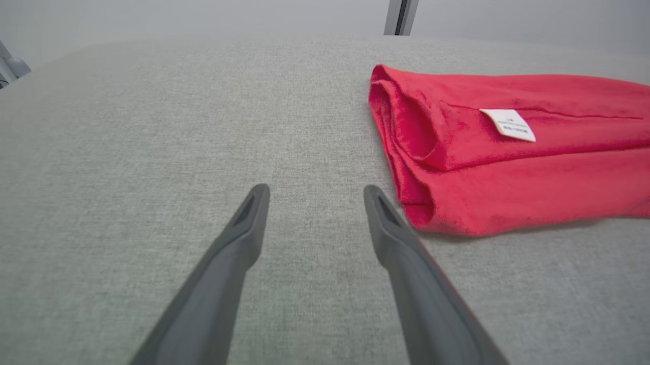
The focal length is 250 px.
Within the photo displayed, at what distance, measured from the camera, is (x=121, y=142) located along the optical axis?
0.556 ft

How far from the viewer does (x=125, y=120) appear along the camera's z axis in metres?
0.187

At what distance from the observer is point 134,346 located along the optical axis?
0.312 ft

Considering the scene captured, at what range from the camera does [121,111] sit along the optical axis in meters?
0.196

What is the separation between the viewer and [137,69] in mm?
256

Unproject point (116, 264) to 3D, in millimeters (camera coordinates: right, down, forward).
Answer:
(-98, 43, 114)

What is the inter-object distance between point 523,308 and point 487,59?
264 millimetres

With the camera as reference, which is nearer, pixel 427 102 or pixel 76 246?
pixel 76 246

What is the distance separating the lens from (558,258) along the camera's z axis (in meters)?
0.119

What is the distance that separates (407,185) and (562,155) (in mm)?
114

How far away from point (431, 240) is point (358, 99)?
5.02 inches

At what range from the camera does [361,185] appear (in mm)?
146

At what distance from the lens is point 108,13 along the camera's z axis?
0.557 m

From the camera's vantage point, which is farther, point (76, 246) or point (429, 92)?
point (429, 92)

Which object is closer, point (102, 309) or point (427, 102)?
point (102, 309)

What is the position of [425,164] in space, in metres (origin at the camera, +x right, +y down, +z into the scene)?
(0.061, -0.006, 0.148)

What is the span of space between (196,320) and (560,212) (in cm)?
17.6

